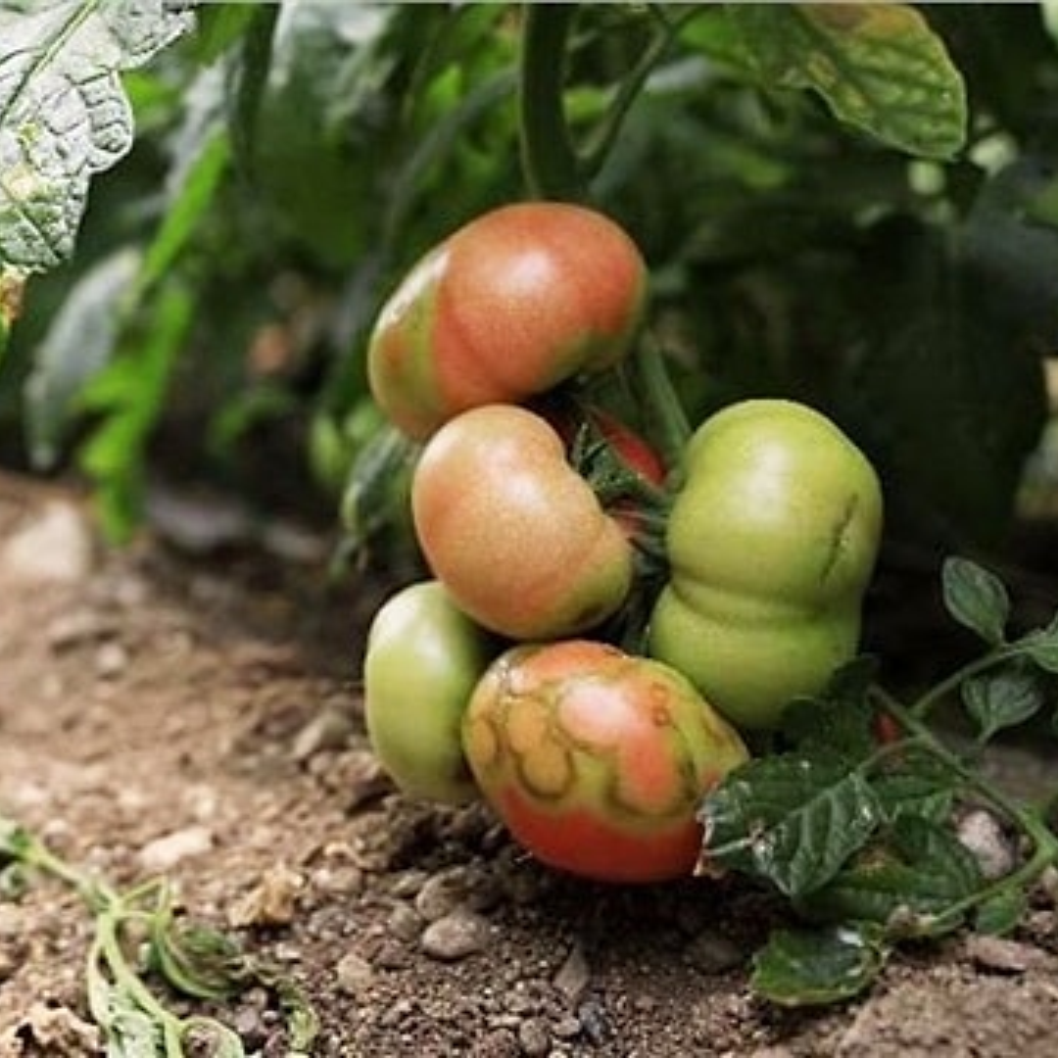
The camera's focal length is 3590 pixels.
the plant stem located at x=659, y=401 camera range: 1022 mm
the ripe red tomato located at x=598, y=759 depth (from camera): 950 mm
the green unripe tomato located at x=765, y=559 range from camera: 955 mm
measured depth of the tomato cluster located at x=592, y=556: 960 mm
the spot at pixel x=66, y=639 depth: 1331 mm
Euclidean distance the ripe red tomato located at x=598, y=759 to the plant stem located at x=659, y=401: 124 mm
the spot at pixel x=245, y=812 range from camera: 1119 mm
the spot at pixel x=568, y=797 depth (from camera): 955 mm
